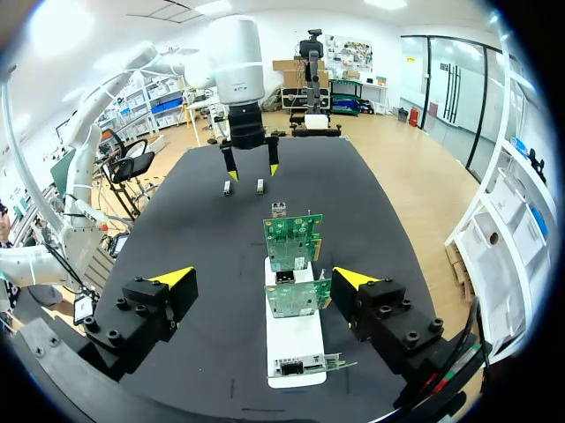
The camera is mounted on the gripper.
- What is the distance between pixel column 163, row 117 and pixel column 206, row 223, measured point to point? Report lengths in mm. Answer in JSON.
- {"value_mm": 4438}
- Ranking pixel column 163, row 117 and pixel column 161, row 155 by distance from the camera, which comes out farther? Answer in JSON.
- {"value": "pixel column 163, row 117"}
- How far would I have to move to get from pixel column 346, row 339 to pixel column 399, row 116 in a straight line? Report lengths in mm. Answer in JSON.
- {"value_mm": 4670}
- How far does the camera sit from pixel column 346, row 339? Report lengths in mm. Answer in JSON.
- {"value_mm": 201}
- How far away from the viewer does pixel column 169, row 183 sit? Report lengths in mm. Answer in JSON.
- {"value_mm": 545}
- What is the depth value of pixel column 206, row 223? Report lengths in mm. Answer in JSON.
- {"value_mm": 404}
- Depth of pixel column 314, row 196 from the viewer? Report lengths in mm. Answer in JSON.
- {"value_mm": 436}
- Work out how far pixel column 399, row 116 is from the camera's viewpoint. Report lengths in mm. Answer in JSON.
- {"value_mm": 3156}
